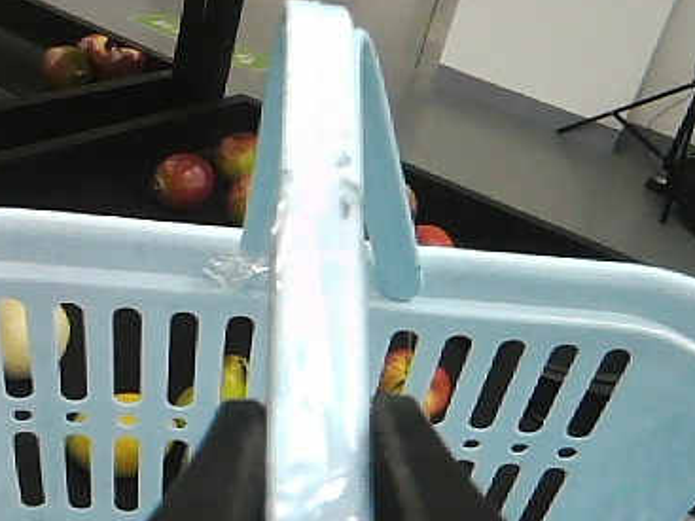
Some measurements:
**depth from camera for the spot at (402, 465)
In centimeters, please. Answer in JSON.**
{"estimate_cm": 9.9}

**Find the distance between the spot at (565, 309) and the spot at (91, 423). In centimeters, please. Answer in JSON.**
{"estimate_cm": 16.2}

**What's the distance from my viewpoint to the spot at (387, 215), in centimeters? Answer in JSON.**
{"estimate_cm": 24.0}

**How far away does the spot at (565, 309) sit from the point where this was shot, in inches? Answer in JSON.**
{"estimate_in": 11.1}

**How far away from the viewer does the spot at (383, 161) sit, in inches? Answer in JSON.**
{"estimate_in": 8.8}

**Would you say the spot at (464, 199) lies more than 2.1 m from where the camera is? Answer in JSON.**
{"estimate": false}

